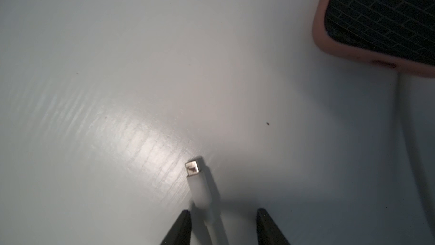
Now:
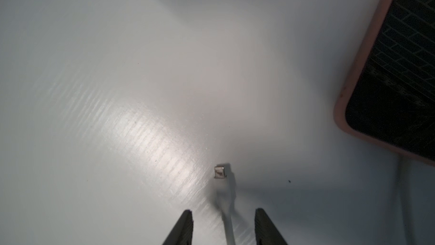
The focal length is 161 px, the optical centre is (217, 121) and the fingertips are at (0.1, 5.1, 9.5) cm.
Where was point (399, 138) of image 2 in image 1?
[396, 45]
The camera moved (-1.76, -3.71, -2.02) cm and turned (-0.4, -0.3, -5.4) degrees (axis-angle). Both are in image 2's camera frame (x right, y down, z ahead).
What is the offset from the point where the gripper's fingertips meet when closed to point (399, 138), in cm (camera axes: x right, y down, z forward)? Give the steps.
Same point in image 1: (396, 45)
Lens distortion: small
With the camera's turn undone = (396, 45) rotated by (0.4, 0.3, 5.4) degrees = (405, 61)
Parallax in y = 61 - 138 = -77 px
Pixels from centre = 61 - 121 = -60 px
Depth = (focal length · move down - pixels from centre · move ahead) / parallax = (161 · (-3.71) - (-60) · (-2.02)) / (-77) = (-597.31 - 121.2) / (-77) = -718.51 / (-77) = 9.3 cm
Right of the camera = (x - centre x) · depth / focal length = (399 - 217) · 9.3 / 161 = 10.5 cm
Down from the camera = (y - centre y) · depth / focal length = (138 - 121) · 9.3 / 161 = 1.0 cm
Offset = (right, down, depth) - fingertips = (10.5, 1.0, 9.3) - (0.1, 5.1, 9.5) = (10.4, -4.1, -0.2) cm
Between the fingers? no
